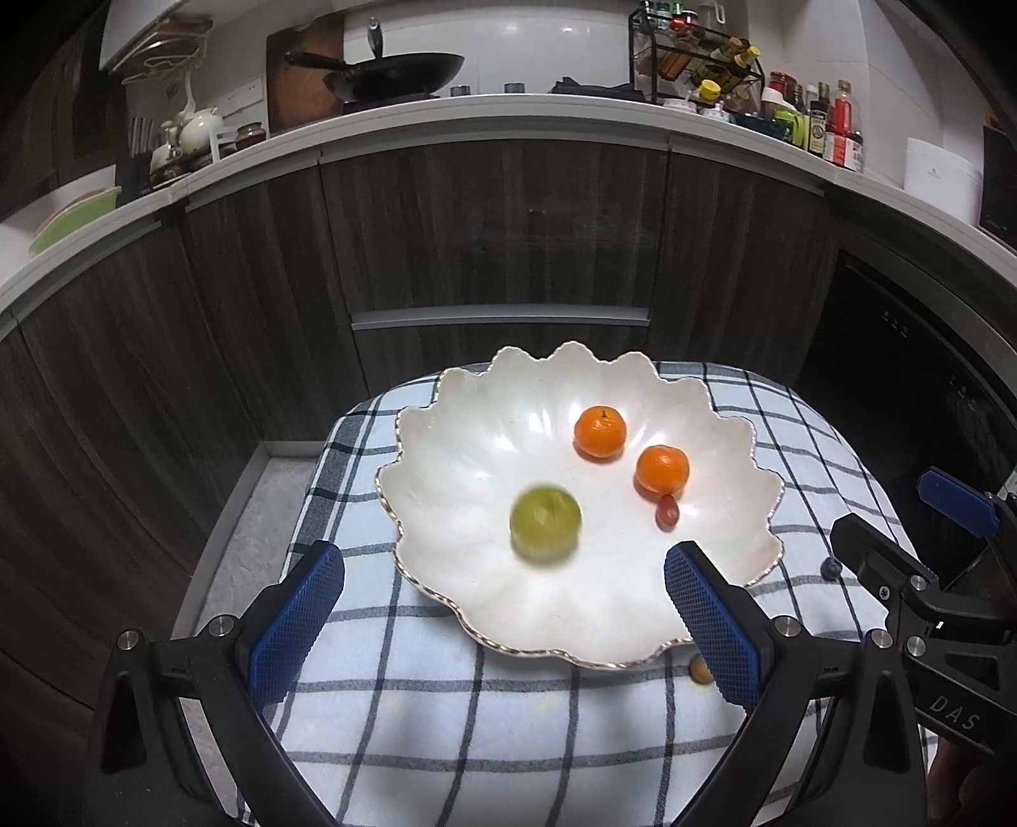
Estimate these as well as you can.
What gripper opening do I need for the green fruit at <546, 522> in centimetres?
Roughly 4.8 cm
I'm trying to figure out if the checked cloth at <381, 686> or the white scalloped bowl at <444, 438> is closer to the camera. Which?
The checked cloth
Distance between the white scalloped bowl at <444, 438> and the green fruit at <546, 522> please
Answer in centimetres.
Roughly 11.3 cm
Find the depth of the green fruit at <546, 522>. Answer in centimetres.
Roughly 24.6 cm
